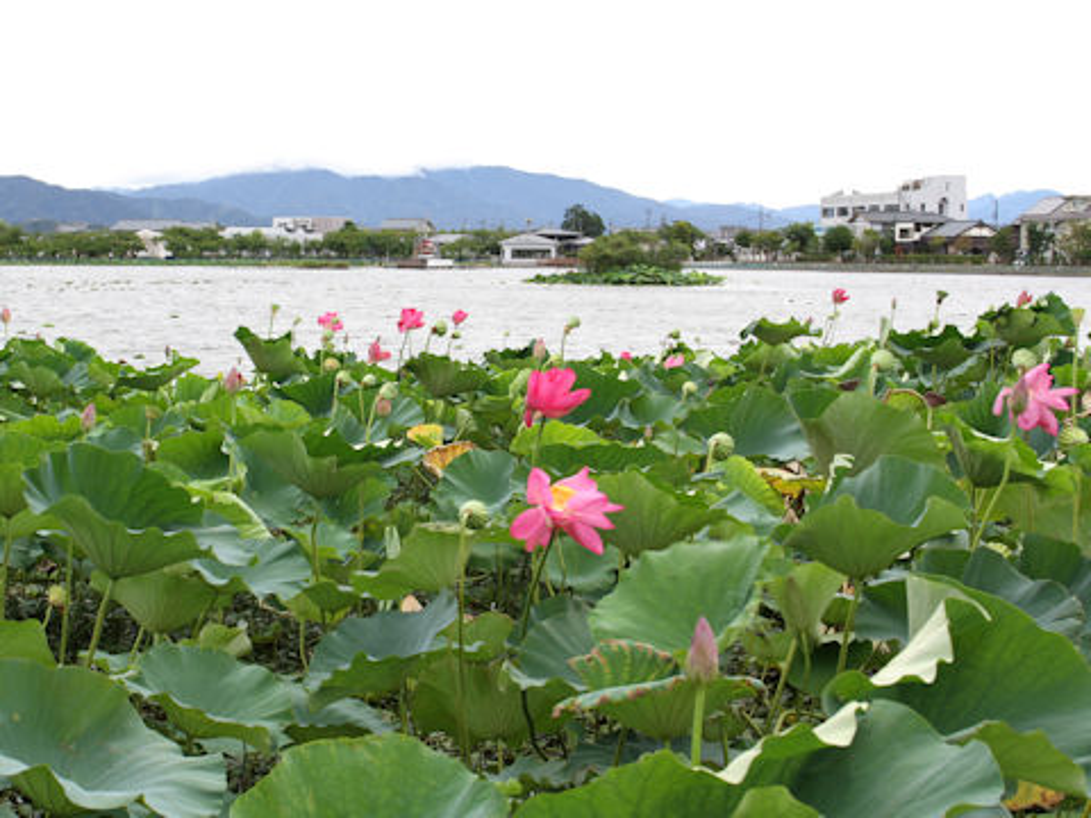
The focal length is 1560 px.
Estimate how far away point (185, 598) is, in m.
3.542
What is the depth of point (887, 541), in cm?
304.5
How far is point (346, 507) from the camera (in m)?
4.342
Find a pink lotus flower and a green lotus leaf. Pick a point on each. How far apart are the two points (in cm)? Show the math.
Pink lotus flower: pixel (564, 512), depth ≈ 283.6 cm
Green lotus leaf: pixel (880, 516), depth ≈ 297.5 cm
Difference in the image plane ≈ 60.5 cm
Depth difference = 297.5 − 283.6 = 13.9 cm
Total distance = √(difference in the image plane² + depth difference²) = √(60.5² + 13.9²) = 62.1 cm
